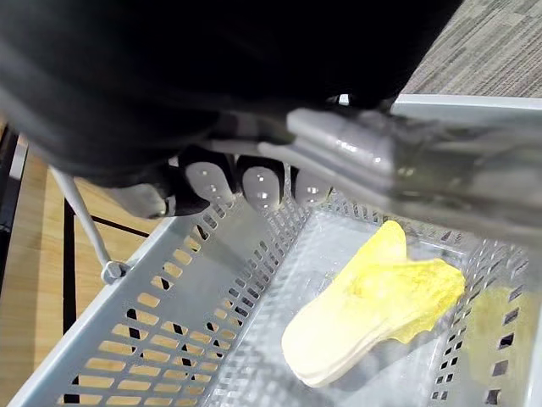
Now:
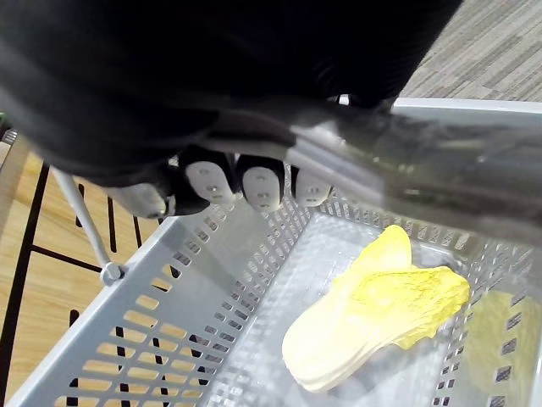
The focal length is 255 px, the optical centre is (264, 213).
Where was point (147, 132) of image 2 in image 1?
on the gripper
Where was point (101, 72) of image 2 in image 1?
on the gripper
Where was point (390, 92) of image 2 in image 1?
on the gripper
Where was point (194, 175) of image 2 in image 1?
on the gripper
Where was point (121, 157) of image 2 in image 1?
on the gripper
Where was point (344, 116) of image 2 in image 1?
on the gripper
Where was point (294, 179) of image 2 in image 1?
on the gripper
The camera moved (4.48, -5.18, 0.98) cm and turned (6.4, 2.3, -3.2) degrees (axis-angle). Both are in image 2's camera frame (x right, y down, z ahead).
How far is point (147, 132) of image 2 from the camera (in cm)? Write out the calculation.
Match in image 1: it moves with the camera, so can't triangulate
Depth ~ 5.8 cm
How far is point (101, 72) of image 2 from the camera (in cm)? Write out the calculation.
Match in image 1: it moves with the camera, so can't triangulate
Depth ~ 4.6 cm
